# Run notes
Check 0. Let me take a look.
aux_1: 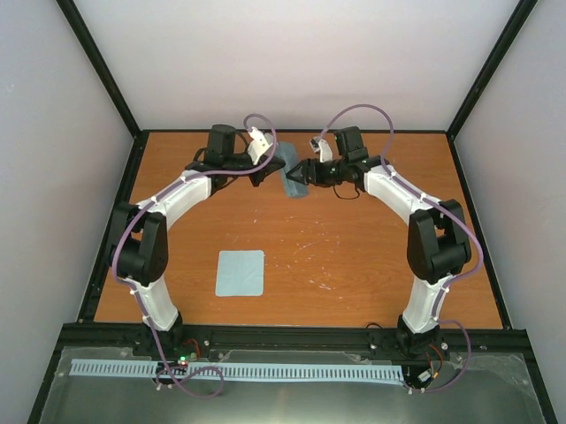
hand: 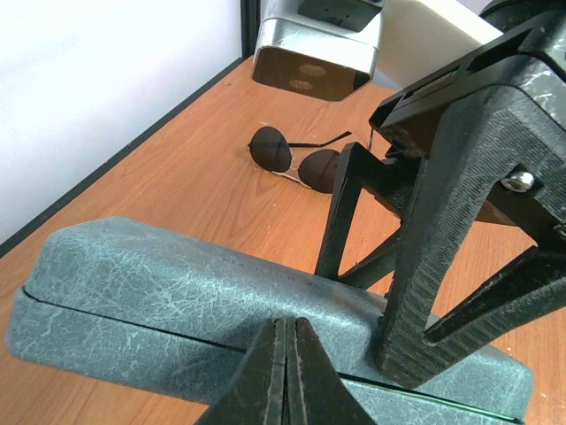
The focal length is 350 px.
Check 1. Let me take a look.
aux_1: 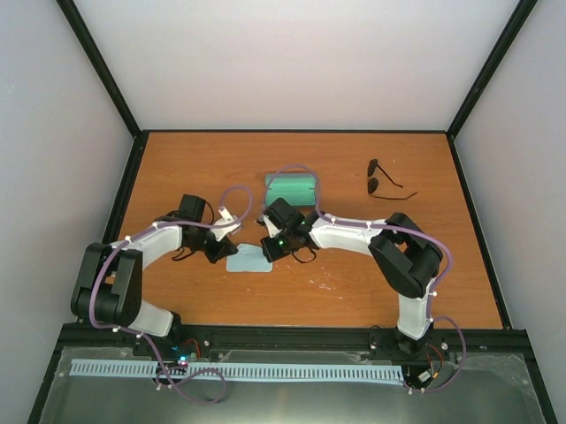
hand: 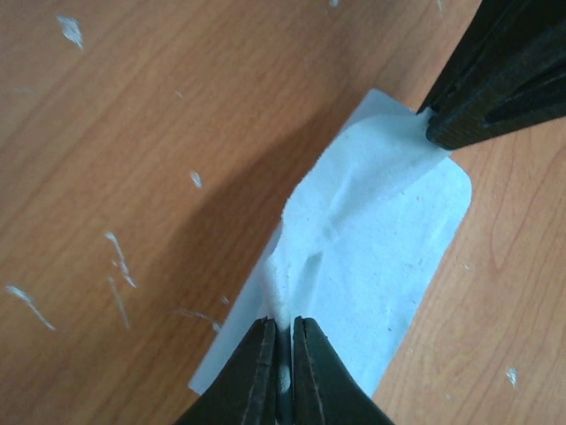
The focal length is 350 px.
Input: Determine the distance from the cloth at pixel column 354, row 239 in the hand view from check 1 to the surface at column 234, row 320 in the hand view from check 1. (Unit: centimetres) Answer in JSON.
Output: {"answer_cm": 5.5}
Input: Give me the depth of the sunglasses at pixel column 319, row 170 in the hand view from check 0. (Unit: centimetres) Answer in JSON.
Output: {"answer_cm": 41.6}
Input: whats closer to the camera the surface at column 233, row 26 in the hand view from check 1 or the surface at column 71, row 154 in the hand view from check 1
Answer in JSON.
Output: {"answer": "surface at column 71, row 154 in the hand view from check 1"}
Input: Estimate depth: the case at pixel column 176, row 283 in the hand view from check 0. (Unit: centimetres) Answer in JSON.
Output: {"answer_cm": 9.5}
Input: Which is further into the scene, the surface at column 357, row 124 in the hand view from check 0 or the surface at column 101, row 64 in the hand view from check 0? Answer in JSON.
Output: {"answer": "surface at column 357, row 124 in the hand view from check 0"}
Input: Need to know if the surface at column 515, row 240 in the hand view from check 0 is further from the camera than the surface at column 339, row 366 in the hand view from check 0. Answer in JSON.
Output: {"answer": true}
